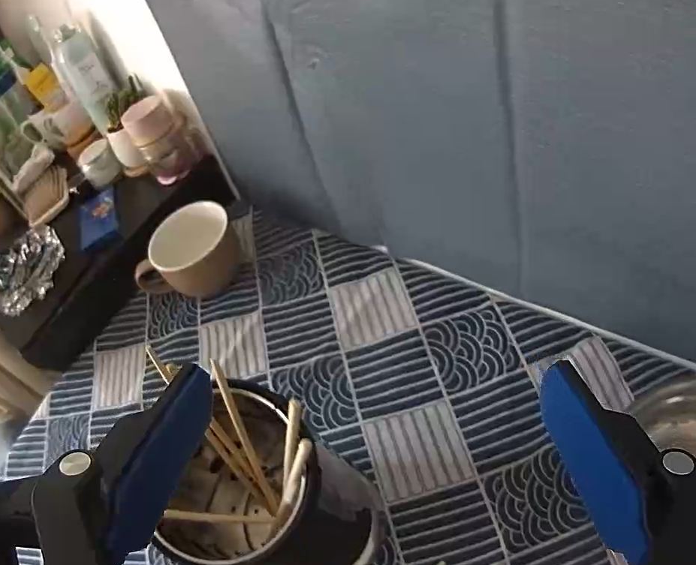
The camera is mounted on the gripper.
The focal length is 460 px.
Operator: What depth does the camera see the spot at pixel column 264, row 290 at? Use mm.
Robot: roughly 496 millimetres
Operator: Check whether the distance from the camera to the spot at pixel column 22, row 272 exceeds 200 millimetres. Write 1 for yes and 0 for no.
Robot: 1
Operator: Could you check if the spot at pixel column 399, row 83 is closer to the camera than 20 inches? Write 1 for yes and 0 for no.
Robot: 1
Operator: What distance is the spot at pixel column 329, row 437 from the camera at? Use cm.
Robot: roughly 38.1 centimetres
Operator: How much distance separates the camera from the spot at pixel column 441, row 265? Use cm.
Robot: roughly 44.1 centimetres
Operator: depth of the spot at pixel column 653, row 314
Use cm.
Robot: roughly 30.6 centimetres
